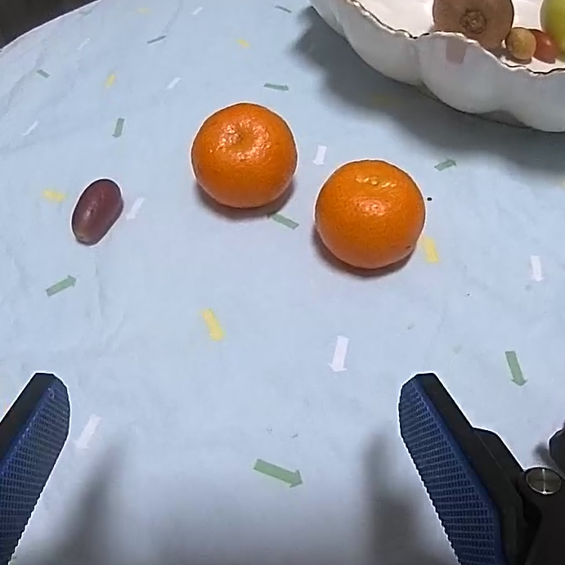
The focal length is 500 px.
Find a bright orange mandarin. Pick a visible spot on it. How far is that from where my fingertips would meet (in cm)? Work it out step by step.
Where the fingertips would meet: pixel (233, 376), depth ≈ 13.1 cm
Bright orange mandarin: pixel (246, 157), depth ≈ 21.0 cm
Forward = object depth - fingertip depth = 21.0 - 13.1 = 7.9 cm
Right of the fingertips ≈ 0.5 cm
Down from the fingertips ≈ -7.2 cm
Distance = √(forward² + right² + down²) = √(7.9² + 0.5² + (-7.2)²) = 10.7 cm
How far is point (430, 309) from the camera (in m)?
0.187
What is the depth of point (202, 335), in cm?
19.2
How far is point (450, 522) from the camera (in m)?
0.080
